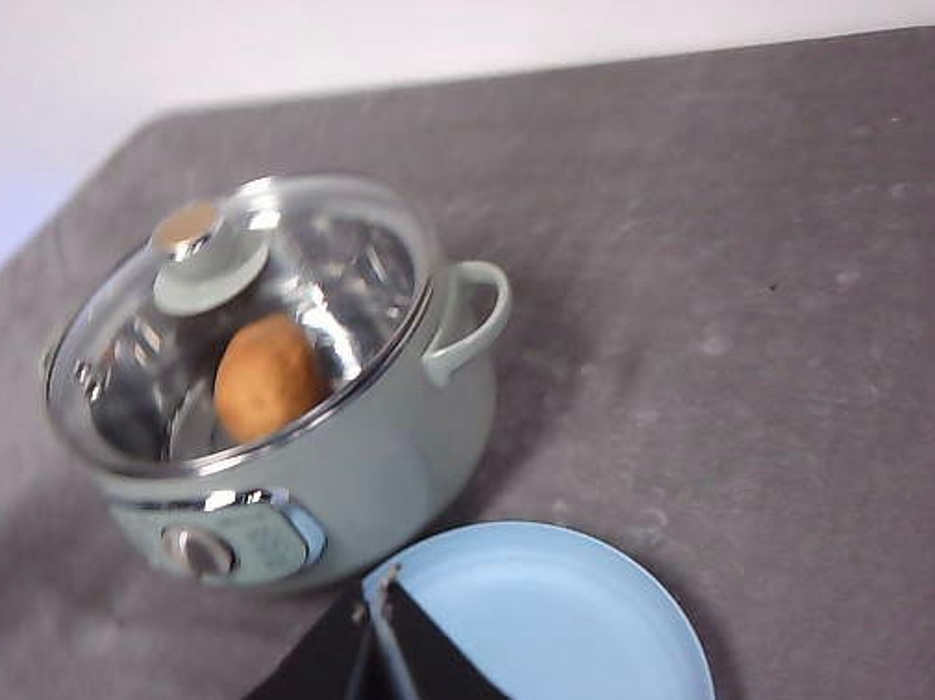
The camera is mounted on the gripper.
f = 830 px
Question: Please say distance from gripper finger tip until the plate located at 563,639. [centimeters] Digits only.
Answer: 30.8

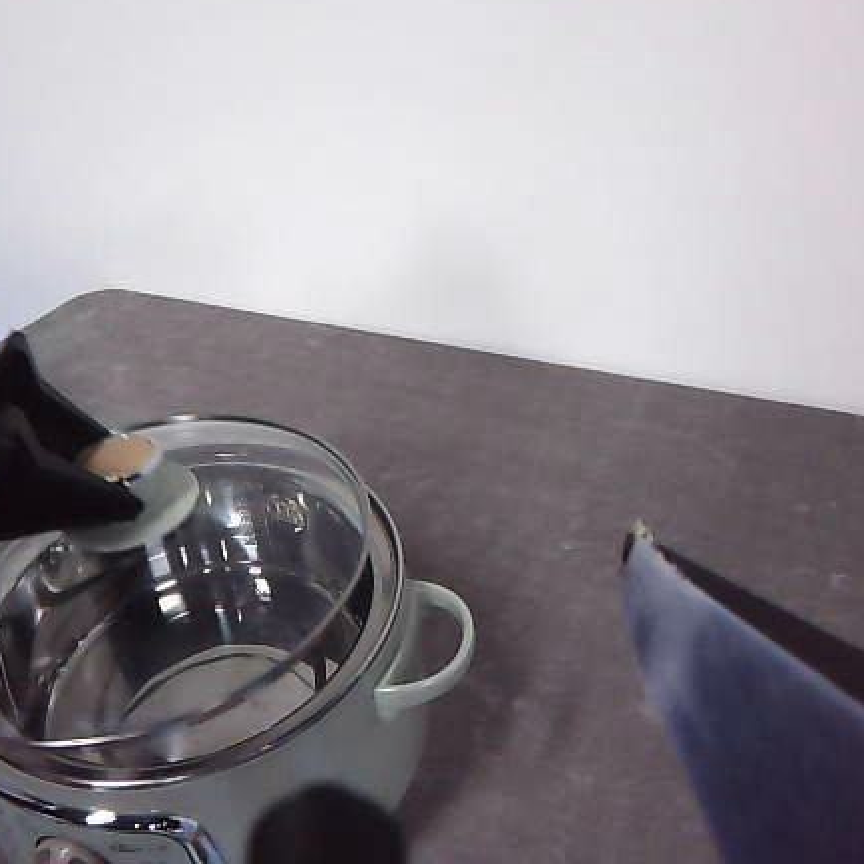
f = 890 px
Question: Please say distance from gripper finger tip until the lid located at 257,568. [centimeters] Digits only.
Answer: 42.9

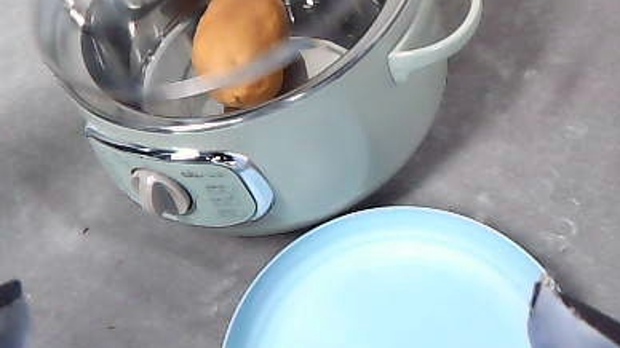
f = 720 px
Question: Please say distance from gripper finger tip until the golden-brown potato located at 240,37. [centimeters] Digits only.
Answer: 34.2

